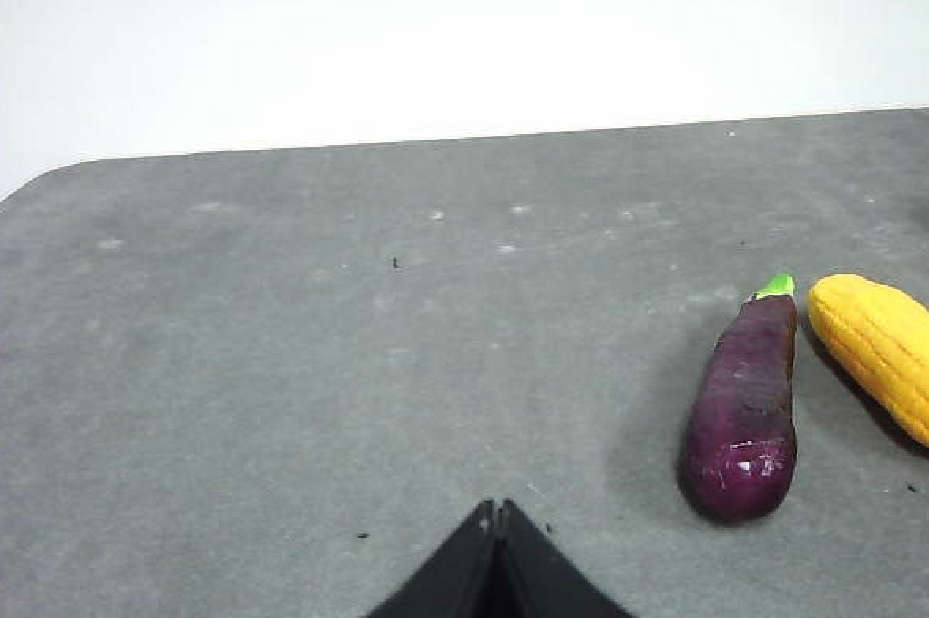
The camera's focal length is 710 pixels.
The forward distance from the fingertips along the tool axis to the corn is 168mm.
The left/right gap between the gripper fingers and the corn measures 176mm right.
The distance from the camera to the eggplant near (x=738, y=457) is 254mm.
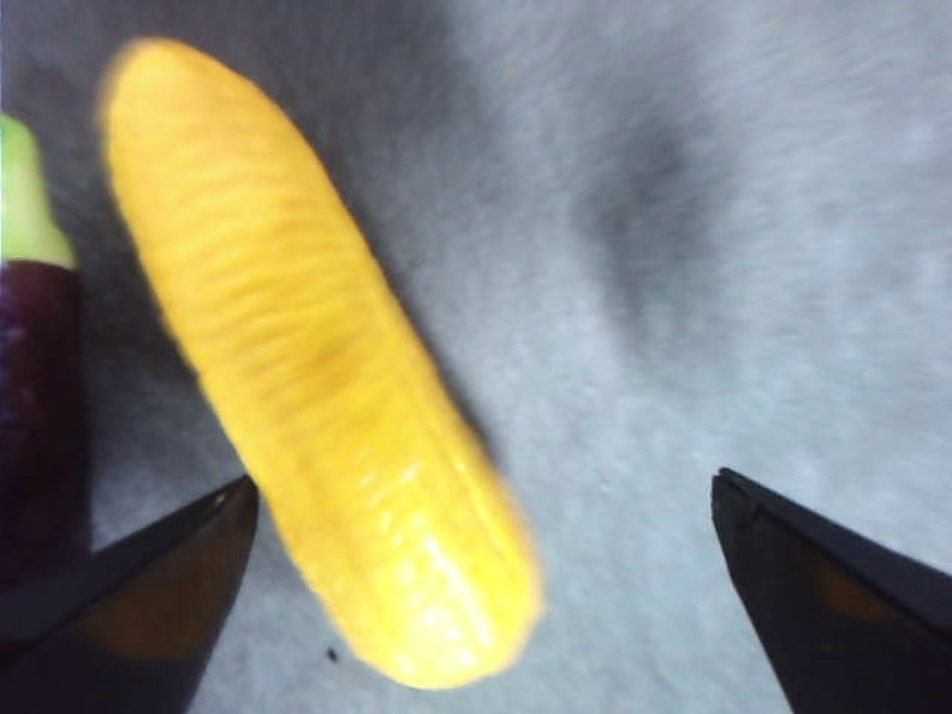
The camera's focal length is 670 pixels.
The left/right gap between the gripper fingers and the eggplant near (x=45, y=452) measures 82mm left.
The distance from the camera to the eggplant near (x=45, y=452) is 125mm.
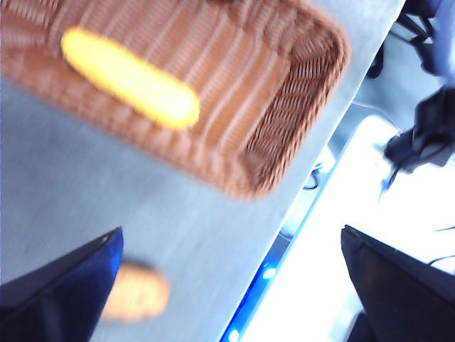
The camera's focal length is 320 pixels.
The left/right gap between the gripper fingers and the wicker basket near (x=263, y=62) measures 40mm right.
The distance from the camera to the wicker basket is 427mm.
